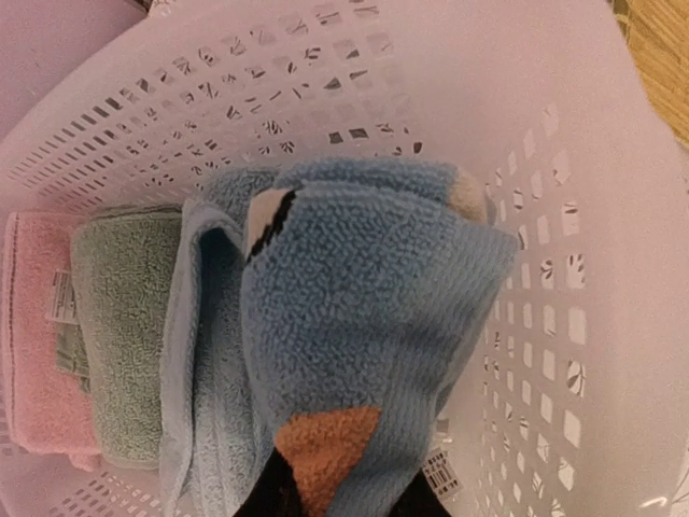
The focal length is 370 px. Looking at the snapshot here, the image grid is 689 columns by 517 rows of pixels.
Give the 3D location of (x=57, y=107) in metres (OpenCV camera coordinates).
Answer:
(-0.126, -0.065, 0.120)

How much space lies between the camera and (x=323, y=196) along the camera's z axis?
0.244ft

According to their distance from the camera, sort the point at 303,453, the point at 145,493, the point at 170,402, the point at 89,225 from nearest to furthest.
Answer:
the point at 303,453 → the point at 170,402 → the point at 89,225 → the point at 145,493

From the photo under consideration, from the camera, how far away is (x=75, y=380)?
0.17 meters

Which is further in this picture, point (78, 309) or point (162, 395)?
point (78, 309)

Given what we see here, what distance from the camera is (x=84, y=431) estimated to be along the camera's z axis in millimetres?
172

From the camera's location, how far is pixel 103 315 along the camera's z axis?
6.22 inches

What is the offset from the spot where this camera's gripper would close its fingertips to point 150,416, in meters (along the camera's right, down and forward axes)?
(-0.095, 0.029, 0.059)

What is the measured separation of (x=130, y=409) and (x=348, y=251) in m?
0.15

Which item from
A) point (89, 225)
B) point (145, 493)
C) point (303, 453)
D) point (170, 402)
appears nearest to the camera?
point (303, 453)

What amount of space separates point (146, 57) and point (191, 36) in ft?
0.07

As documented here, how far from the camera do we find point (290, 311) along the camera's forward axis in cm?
7.4

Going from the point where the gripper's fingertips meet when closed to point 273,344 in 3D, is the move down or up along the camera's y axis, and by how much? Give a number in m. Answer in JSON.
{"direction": "up", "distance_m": 0.033}

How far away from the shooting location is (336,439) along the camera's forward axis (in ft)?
0.22

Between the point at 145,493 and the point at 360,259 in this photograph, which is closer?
the point at 360,259

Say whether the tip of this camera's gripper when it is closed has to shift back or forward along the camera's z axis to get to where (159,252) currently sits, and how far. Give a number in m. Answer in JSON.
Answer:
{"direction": "forward", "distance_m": 0.068}

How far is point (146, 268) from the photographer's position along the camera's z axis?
0.525ft

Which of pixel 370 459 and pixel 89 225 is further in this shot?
pixel 89 225

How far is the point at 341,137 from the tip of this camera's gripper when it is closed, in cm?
10.3

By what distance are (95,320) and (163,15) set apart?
0.15 metres

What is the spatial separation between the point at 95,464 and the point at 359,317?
239 mm

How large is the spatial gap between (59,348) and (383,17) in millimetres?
234

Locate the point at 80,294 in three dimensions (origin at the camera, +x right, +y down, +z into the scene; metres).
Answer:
(-0.142, 0.022, 0.165)

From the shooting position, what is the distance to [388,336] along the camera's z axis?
0.241 feet

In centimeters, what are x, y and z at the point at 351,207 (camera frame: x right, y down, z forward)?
(0.2, -0.9, 7.4)

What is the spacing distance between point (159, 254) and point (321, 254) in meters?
0.12

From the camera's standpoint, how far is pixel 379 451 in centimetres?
6.8
